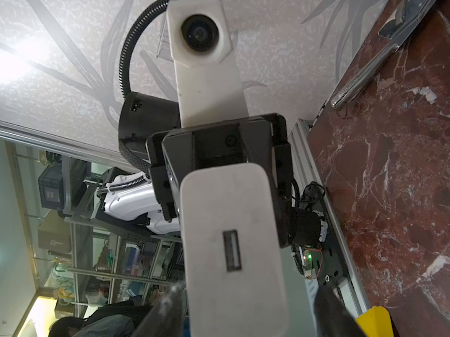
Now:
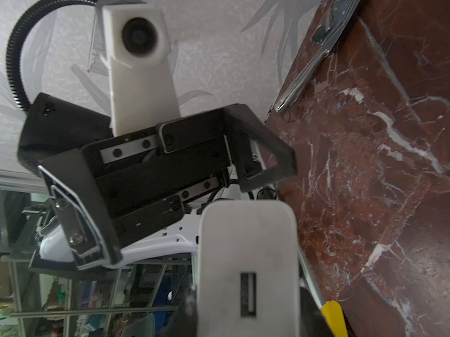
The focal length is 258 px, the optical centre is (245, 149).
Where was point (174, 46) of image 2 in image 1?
[234, 36]
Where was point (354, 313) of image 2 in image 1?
[404, 322]
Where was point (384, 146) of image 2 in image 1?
out of view
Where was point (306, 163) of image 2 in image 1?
[361, 162]
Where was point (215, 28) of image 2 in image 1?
[276, 19]
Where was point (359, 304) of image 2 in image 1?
[412, 314]
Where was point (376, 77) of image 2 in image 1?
out of view
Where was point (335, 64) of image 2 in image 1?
[404, 60]
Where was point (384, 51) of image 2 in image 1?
out of view
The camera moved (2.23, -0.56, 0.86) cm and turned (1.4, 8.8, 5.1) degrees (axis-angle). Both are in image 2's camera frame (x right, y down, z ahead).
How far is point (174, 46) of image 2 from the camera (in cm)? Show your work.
Match in image 1: (234, 36)
Lens distortion: small, but non-square pixels can throw off triangulation
Depth ~ 58.5 cm
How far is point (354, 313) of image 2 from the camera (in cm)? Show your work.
Match in image 1: (404, 322)
Lens distortion: small, but non-square pixels can throw off triangulation
Depth ~ 32.3 cm
